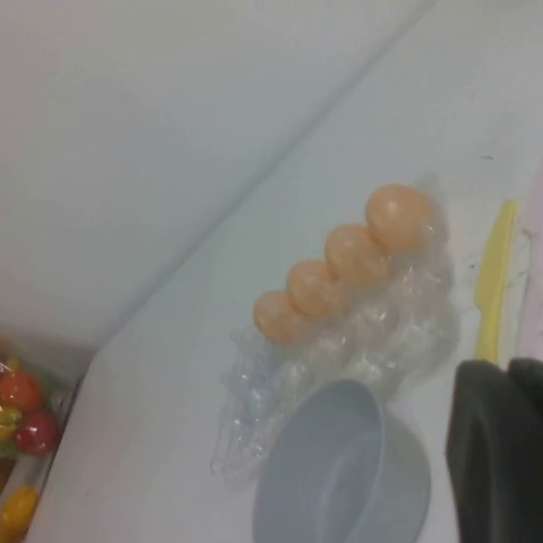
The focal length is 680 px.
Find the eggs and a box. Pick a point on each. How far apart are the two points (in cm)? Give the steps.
Eggs: at (399, 215), depth ≈ 46.1 cm
Box: at (360, 339), depth ≈ 49.3 cm
Offset across the image ≈ 8.9 cm
Depth offset = 49.3 - 46.1 = 3.2 cm
Distance = √(offset across the image² + depth offset²) = √(8.9² + 3.2²) = 9.5 cm
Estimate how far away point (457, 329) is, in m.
0.42
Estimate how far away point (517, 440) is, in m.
0.09
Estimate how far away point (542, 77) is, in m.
0.48
